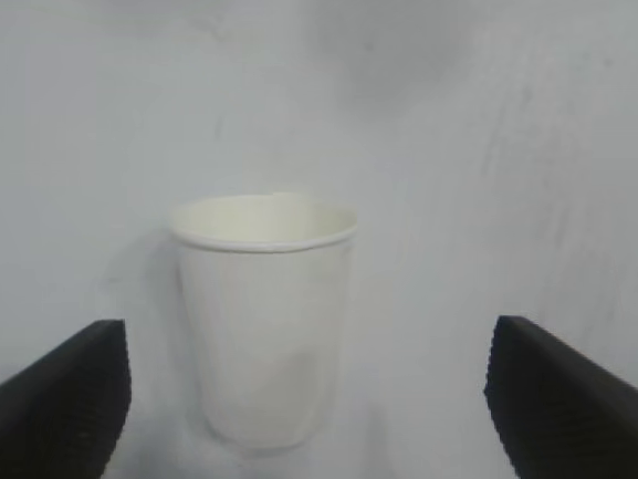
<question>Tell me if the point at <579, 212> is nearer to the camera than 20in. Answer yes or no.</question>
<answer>yes</answer>
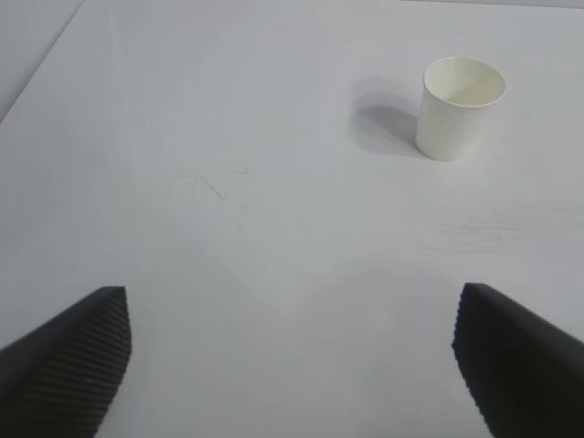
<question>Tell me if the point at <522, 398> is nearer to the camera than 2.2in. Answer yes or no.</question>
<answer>no</answer>
